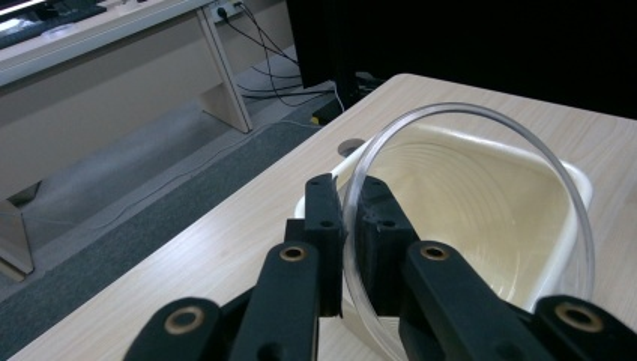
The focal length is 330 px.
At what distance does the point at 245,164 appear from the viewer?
168.1cm

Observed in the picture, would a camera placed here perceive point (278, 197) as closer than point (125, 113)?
Yes

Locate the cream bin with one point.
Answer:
(576, 181)

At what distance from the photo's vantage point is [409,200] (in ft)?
1.039

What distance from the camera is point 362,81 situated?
178.5cm

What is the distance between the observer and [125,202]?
1648mm

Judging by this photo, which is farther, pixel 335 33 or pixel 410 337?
pixel 335 33

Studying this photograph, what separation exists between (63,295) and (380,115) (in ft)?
4.759

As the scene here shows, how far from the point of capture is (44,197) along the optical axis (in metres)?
1.828

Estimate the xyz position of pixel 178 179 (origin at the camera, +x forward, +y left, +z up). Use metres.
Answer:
(1.695, 0.732, 0.006)

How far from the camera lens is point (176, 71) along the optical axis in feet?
4.948

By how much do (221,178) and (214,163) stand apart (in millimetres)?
153

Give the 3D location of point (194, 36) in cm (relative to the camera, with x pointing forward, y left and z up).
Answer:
(149.9, 57.3, 66.5)

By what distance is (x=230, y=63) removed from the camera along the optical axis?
1.716m

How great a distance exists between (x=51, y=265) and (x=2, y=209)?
532 mm

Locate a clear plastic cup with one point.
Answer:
[483, 218]

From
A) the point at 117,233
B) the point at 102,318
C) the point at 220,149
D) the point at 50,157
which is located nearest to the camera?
the point at 102,318

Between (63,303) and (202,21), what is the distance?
1.309m

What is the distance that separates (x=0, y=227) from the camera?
1.512 meters
